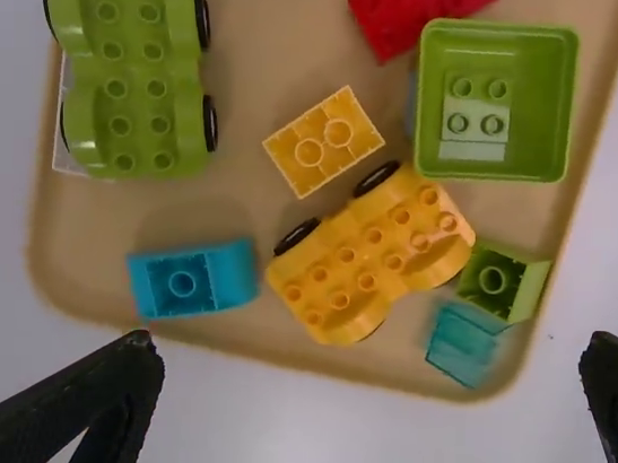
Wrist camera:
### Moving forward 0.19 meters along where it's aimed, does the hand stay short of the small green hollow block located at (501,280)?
No.

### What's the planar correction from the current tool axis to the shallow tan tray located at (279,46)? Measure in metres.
left by 0.044, up by 0.043

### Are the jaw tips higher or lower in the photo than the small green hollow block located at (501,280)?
Lower.

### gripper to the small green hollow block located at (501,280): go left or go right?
right

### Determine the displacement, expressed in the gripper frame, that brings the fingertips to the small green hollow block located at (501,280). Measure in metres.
right by 0.069, down by 0.067, forward by 0.115

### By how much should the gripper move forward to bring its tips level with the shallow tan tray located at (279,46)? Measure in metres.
0.161

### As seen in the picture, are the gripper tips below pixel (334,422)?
No.

